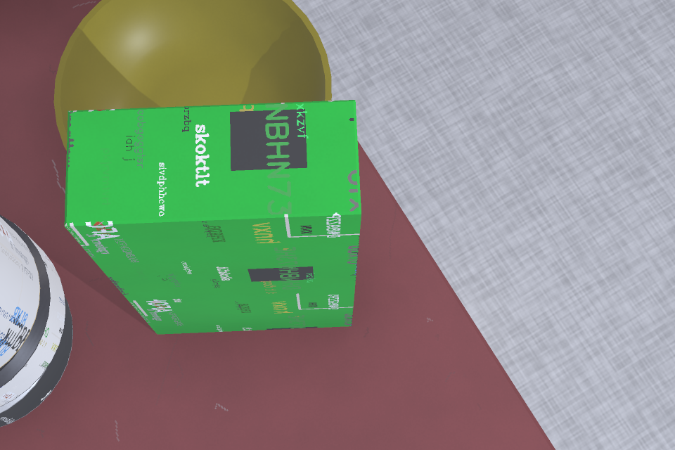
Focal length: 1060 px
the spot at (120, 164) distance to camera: 12.9 inches
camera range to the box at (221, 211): 12.8 inches
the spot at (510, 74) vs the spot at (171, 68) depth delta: 40.4 inches
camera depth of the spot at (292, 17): 20.0 inches
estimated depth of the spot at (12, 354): 16.4 inches
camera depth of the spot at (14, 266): 15.4 inches
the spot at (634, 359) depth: 56.6 inches
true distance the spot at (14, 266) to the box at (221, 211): 4.3 inches
